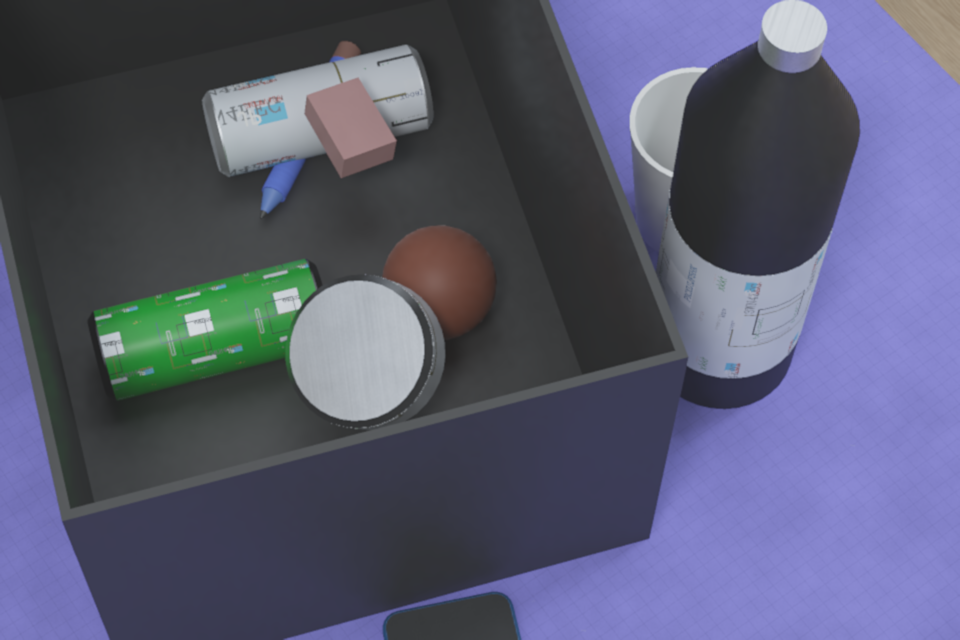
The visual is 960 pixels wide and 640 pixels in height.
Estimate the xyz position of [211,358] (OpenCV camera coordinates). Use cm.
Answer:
(-15.2, 2.2, 119.5)

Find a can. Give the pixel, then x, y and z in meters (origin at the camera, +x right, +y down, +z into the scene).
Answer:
[278, 102], at (-0.121, -0.130, 1.261)

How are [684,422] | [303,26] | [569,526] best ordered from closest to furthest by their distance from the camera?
[569,526] < [684,422] < [303,26]

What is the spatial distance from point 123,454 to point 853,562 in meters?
0.419

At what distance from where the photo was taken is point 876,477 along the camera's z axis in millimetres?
1209

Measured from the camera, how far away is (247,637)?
1.138 metres

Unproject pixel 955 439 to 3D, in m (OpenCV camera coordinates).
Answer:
(0.276, 0.069, 1.221)

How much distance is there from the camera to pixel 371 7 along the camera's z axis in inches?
53.23

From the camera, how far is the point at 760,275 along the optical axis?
42.99 inches

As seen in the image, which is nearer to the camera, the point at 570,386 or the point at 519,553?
the point at 570,386

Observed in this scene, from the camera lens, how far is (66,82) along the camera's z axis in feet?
4.352

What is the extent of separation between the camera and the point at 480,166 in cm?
130.4

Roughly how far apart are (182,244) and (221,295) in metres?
0.090

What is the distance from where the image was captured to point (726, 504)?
3.934 ft

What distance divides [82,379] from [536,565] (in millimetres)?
288

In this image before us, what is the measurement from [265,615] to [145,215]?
29.0 centimetres

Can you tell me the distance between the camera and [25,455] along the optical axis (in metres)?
1.208

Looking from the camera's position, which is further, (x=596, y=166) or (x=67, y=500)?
(x=596, y=166)
